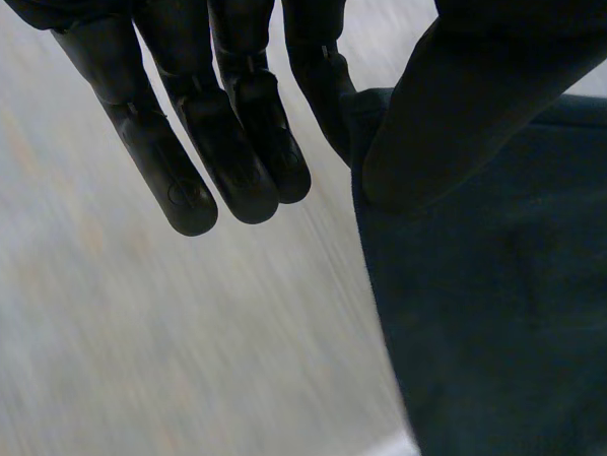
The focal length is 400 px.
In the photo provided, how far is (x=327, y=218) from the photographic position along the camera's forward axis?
24.17 inches

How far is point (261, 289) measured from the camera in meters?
0.572

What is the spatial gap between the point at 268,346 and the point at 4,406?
331 millimetres

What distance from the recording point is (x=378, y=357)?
1.923ft

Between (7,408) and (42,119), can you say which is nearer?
(7,408)

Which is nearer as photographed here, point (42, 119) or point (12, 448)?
point (12, 448)

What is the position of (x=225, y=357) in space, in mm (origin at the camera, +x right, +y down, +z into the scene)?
(-106, 178, 543)

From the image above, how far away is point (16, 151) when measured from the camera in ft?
1.780

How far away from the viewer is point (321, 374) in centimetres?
56.4

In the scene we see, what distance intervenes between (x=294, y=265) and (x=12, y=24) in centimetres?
54.7

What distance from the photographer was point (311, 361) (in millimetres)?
565

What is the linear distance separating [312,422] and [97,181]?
0.451 metres

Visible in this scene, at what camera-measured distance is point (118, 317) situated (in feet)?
1.725

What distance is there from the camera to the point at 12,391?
485mm

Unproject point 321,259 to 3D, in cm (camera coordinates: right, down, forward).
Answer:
(2.6, 4.7, 59.9)

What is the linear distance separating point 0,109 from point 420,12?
2.320 ft

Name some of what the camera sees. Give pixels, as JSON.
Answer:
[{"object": "trousers", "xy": [490, 327]}]
